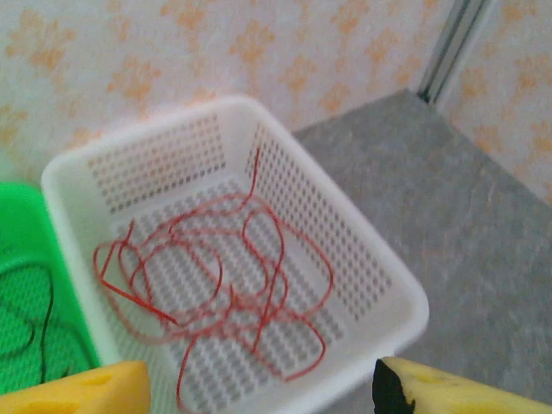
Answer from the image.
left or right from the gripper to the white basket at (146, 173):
Left.
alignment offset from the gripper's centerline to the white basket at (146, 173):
13.6 cm left; 7.2 cm down.
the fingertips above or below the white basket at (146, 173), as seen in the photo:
Below.
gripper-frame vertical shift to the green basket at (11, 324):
20.1 cm down.
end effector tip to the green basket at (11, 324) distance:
42.4 cm.
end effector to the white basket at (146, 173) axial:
39.7 cm.
